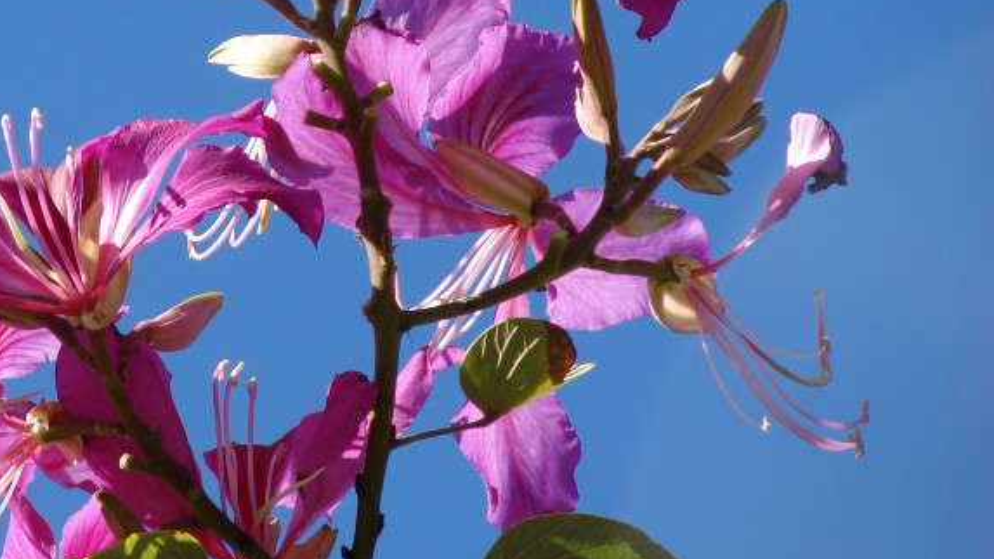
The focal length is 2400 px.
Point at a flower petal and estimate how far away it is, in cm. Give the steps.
Location: (524, 460)
Edge pixels: (507, 414), (543, 512)
Apparent size = √((543 - 507)² + (512 - 414)²) = 104 px
True size ≈ 2.5 cm
Distance from the camera = focal length × true size / apparent size = 2400 × 2.5 / 104 = 57.7 cm
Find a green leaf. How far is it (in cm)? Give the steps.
Location: (517, 365)
Edge pixels: (462, 386), (573, 344)
Apparent size = √((573 - 462)² + (386 - 344)²) = 119 px
True size ≈ 2.5 cm
Distance from the camera = focal length × true size / apparent size = 2400 × 2.5 / 119 = 50.4 cm
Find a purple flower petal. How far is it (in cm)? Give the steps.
Location: (602, 285)
Edge pixels: (549, 302), (701, 223)
Apparent size = √((701 - 549)² + (302 - 223)²) = 171 px
True size ≈ 4.1 cm
Distance from the camera = focal length × true size / apparent size = 2400 × 4.1 / 171 = 57.5 cm
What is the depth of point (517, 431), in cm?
56.6
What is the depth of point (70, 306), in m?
0.52
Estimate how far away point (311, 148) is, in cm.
52.2
